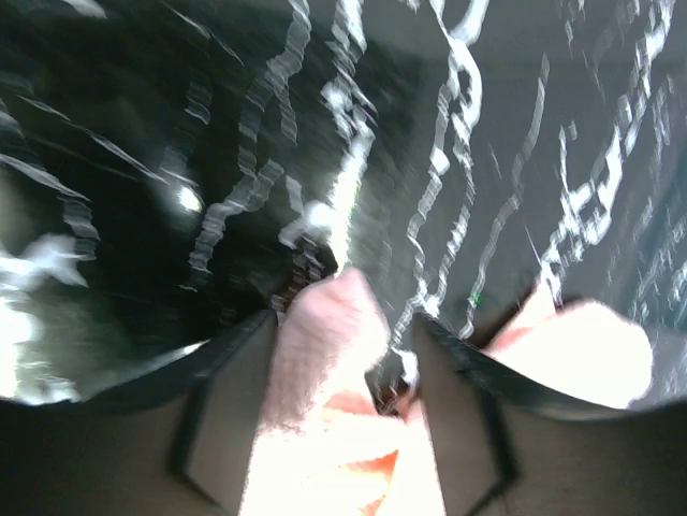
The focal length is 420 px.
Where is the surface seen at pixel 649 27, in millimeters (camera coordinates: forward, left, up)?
(204, -150, 115)

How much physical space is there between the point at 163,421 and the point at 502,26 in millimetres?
170

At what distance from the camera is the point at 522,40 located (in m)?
0.16

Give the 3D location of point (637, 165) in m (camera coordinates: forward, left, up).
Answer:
(0.250, -0.177, 0.059)

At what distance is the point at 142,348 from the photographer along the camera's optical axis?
132 millimetres

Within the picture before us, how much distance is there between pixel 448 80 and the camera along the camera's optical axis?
0.15 metres

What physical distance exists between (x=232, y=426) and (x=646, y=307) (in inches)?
15.19

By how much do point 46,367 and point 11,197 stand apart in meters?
0.05

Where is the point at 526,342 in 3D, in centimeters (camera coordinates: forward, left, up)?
(24.2, -10.5, -4.7)

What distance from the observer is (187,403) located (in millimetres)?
70

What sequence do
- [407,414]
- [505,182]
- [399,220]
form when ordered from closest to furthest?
[399,220]
[505,182]
[407,414]

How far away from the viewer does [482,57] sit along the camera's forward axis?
0.16 m

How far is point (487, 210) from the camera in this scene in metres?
0.19

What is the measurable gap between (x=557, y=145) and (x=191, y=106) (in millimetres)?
171

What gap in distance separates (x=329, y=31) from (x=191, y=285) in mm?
88

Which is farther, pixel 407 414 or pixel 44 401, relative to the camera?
pixel 407 414

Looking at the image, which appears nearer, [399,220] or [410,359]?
[399,220]

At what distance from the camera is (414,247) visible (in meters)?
0.18

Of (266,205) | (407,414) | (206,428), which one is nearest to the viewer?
(206,428)

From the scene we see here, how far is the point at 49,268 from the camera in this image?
109 mm

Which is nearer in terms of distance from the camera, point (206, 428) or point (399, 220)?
point (206, 428)

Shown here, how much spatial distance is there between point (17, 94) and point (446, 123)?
0.13 m

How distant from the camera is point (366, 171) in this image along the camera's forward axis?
150 millimetres
